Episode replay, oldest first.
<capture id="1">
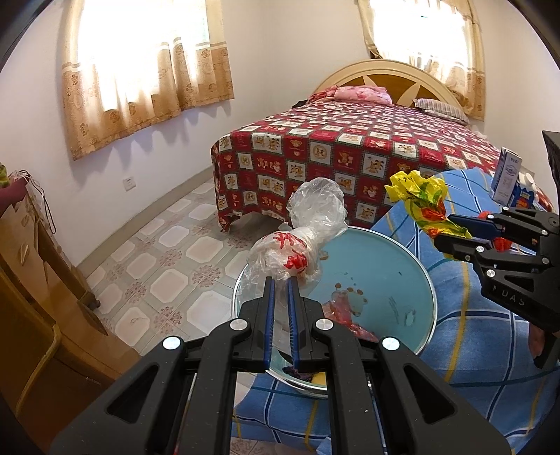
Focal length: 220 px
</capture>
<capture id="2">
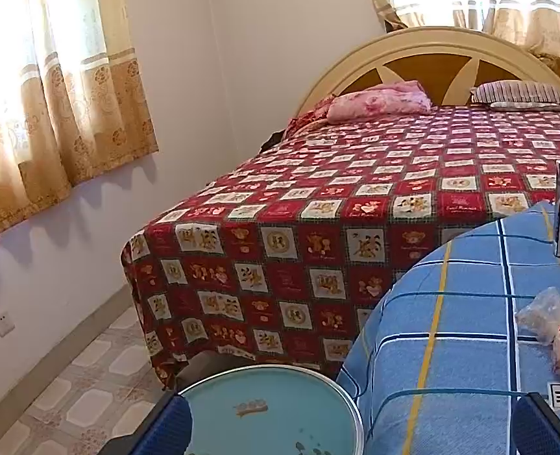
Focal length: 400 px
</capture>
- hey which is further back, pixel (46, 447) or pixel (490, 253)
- pixel (46, 447)
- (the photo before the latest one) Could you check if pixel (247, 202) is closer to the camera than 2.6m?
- yes
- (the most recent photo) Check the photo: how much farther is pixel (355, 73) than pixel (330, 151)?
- 1.083m
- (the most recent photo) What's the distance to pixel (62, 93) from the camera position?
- 1.534m
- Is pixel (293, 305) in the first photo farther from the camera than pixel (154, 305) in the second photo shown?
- no
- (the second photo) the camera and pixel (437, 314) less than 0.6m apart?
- yes
